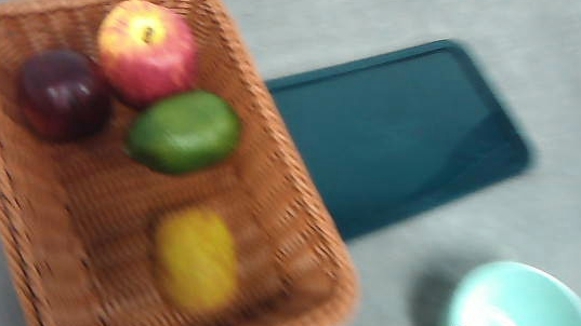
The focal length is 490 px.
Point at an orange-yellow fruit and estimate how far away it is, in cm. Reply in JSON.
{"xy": [197, 258], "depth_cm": 31.4}
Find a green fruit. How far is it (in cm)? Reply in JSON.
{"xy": [185, 130], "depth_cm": 34.3}
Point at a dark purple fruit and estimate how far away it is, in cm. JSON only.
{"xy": [63, 94], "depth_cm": 32.8}
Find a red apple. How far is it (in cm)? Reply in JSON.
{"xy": [148, 49], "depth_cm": 34.2}
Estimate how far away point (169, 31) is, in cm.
34.9
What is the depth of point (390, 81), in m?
0.481
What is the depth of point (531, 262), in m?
0.444
